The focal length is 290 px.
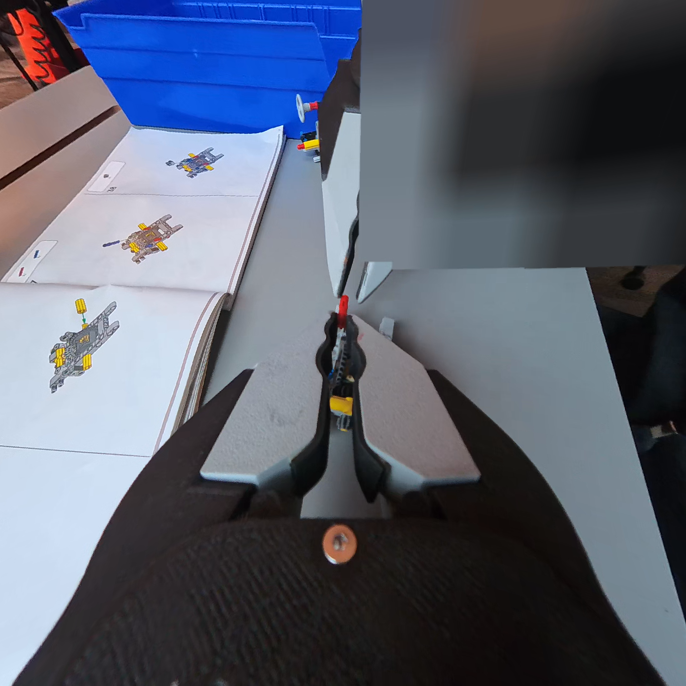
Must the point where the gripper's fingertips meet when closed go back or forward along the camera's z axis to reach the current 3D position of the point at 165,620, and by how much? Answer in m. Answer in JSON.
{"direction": "back", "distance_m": 0.111}

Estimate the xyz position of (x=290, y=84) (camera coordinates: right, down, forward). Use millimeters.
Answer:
(-56, -273, 304)

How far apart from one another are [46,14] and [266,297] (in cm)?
218.7

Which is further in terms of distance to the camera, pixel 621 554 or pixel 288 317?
pixel 288 317

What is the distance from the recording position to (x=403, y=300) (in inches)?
8.70

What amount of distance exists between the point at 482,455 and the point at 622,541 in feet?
0.472

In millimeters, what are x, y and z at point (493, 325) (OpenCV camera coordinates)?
(109, -13, 208)

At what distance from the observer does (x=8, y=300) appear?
0.207 meters

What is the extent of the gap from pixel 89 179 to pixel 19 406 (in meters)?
0.273

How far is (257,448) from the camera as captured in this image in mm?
70

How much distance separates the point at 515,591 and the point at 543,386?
0.172 metres

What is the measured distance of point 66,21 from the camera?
300 millimetres

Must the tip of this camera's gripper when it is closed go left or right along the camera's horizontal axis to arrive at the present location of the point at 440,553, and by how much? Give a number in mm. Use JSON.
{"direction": "right", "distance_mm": 17}

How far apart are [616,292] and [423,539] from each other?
148.8 cm

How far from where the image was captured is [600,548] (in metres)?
0.139

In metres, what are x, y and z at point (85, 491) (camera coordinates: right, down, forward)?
(-0.134, 0.078, 0.150)

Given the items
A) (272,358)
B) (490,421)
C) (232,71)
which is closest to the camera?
(490,421)

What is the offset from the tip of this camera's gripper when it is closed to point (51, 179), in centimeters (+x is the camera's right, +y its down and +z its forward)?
(-32.1, -16.4, 16.4)

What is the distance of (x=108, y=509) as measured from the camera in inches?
5.72

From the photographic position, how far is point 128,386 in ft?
0.578

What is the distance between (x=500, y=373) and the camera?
18.8 cm

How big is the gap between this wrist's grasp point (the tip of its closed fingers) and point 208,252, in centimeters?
16.2

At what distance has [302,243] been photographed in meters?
0.257

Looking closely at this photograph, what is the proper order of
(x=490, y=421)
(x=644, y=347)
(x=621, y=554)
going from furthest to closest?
(x=644, y=347) > (x=621, y=554) > (x=490, y=421)

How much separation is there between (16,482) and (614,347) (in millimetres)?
414

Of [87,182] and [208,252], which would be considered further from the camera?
[87,182]

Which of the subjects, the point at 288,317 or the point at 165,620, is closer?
the point at 165,620
